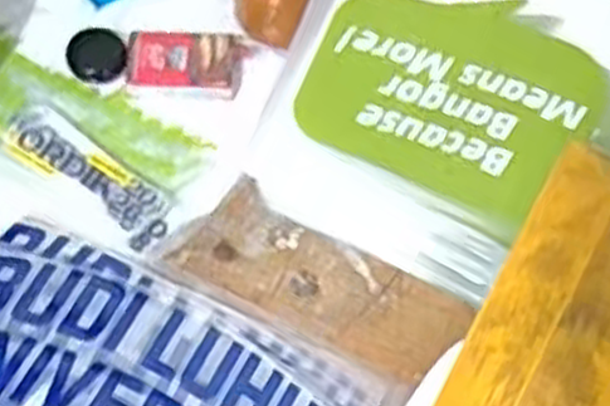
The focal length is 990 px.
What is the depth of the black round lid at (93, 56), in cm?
79.6
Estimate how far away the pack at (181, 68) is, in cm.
79.4
